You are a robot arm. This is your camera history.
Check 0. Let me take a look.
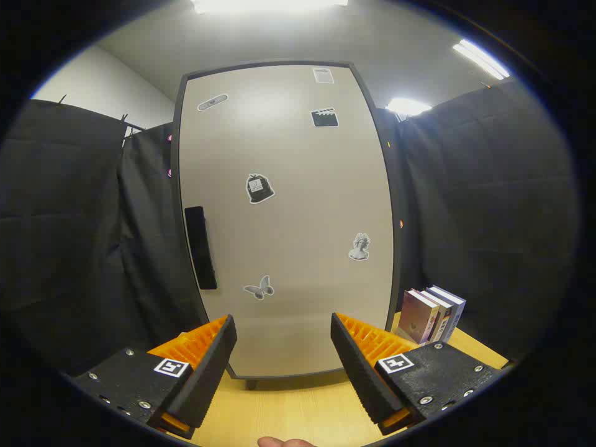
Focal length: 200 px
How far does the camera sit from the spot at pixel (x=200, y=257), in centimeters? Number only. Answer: 30
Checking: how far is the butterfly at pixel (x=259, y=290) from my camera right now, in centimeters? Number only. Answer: 32
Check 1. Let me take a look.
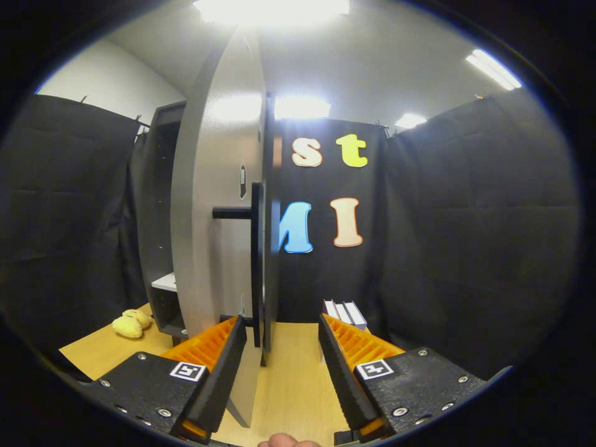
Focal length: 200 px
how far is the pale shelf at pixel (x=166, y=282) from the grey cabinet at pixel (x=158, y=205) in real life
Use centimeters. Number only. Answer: 28
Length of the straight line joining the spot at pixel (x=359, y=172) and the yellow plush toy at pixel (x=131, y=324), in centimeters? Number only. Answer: 148
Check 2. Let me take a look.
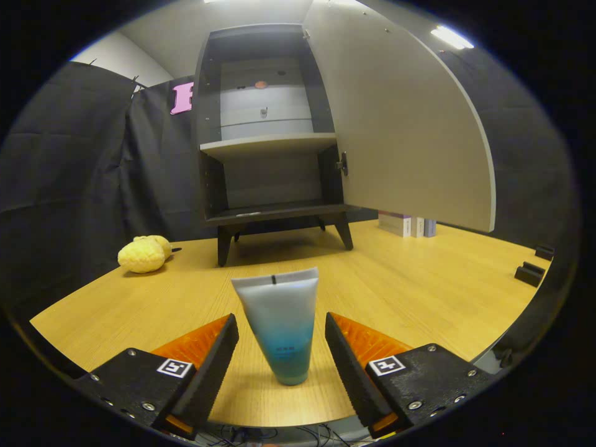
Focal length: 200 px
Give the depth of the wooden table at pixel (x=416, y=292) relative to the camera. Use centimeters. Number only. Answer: 28
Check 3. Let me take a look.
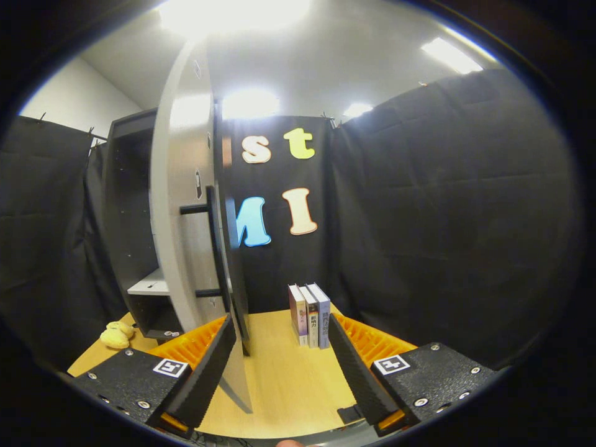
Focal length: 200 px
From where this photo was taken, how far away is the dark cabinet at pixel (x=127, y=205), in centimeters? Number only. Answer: 52
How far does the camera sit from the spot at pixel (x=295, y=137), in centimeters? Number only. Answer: 127
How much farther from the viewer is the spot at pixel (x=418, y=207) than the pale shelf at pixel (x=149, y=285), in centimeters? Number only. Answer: 31
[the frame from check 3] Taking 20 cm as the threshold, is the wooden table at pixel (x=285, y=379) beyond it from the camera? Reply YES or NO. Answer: YES
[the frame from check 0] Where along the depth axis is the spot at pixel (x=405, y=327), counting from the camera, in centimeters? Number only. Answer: 47
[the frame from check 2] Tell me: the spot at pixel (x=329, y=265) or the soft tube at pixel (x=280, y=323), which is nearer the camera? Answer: soft tube at pixel (x=280, y=323)
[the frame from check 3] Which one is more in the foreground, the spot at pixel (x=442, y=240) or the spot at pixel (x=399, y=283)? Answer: spot at pixel (x=442, y=240)
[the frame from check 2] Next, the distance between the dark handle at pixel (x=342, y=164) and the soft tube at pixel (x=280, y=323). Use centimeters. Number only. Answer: 41
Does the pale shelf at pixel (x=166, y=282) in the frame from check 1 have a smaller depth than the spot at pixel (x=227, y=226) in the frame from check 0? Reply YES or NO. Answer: NO
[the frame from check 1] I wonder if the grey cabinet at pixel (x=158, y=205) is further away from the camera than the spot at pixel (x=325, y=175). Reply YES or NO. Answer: NO
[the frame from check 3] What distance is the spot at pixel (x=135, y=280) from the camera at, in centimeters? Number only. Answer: 50
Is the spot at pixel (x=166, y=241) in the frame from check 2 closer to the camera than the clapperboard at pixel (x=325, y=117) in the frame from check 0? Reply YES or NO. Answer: NO
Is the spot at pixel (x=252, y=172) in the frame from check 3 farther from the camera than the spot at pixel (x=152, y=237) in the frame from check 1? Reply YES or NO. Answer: YES
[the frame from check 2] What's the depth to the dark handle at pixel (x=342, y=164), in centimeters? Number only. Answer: 44
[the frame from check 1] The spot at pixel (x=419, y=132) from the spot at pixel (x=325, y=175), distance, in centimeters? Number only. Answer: 68
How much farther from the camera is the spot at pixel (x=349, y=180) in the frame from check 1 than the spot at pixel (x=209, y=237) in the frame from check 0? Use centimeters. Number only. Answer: 88
